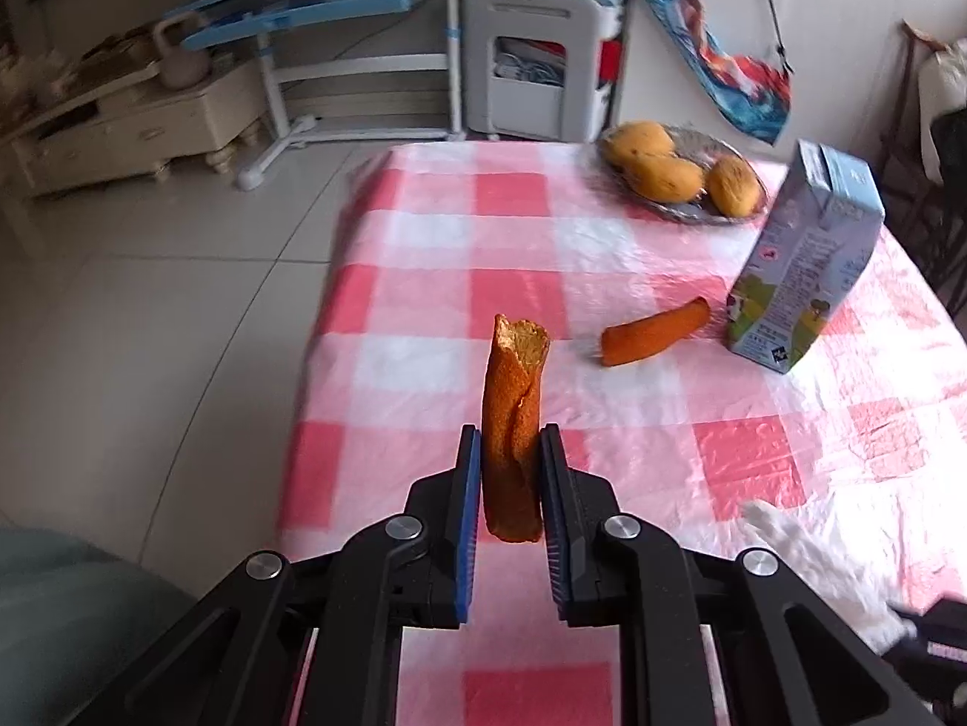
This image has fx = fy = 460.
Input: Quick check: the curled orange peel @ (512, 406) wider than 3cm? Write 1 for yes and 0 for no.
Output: 0
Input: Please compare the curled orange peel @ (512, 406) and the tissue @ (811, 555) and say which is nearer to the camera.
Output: The curled orange peel
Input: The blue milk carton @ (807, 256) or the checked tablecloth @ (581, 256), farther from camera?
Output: The checked tablecloth
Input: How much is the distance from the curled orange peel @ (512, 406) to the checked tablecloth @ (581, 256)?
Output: 18.7cm
